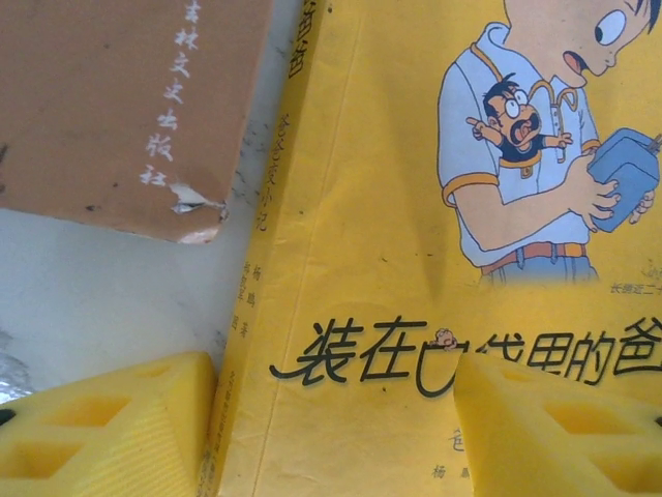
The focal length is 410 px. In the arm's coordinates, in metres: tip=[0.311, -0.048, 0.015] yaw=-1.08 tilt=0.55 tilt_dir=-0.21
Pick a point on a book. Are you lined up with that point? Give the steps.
Book: at (435, 202)
Spot straight below the gripper: (333, 373)
Error right in the image ≈ 0.022 m
Error up in the image ≈ 0.041 m
Image right, in the arm's axes = (cos(yaw), sin(yaw)) = (cos(-1.08), sin(-1.08)) = (0.471, -0.882)
Image up, in the arm's axes = (-sin(yaw), cos(yaw)) = (0.882, 0.471)
Move = error right · image right + error up · image up = 0.022 · (0.471, -0.882) + 0.041 · (0.882, 0.471) = (0.047, 0.000) m
New position = tip + move = (0.311, -0.048) + (0.047, 0.000) = (0.358, -0.048) m
Length of the move = √(0.047² + 0.000²) = 0.047 m
Lined up (within 0.02 m)? 0.047 ≥ 0.02, so no
